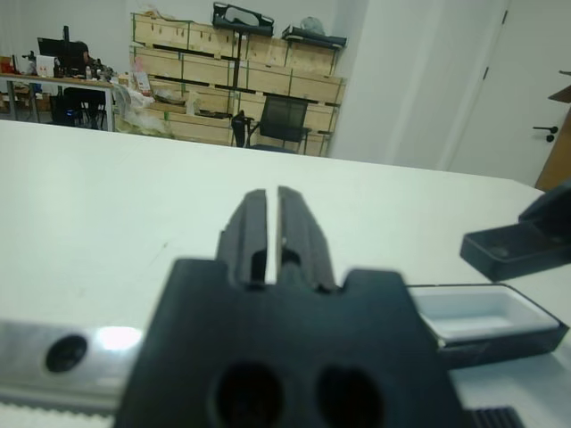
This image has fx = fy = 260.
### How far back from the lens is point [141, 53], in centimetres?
About 240.1 centimetres from the camera.

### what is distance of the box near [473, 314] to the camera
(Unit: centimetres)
About 19.4 centimetres.

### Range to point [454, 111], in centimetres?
Point [454, 111] sits about 246.3 centimetres away.

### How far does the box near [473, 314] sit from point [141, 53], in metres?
It's about 3.013 metres.

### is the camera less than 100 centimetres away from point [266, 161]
yes

